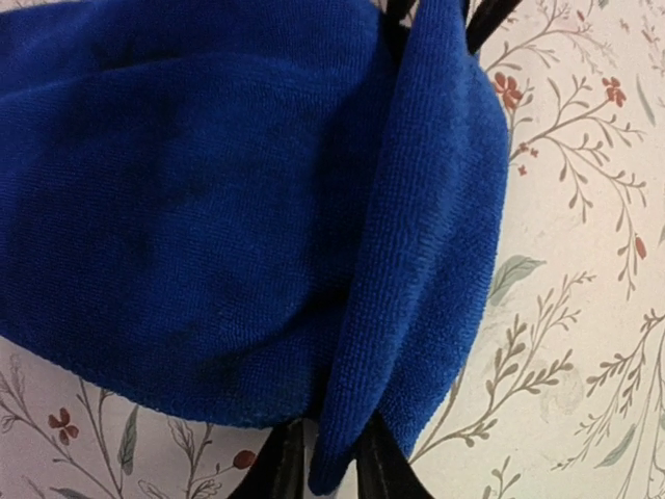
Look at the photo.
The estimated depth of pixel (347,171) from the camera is 4 inches.
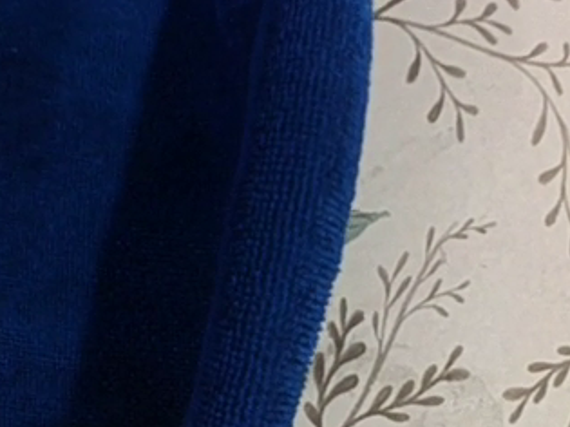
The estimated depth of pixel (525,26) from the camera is 6 inches.
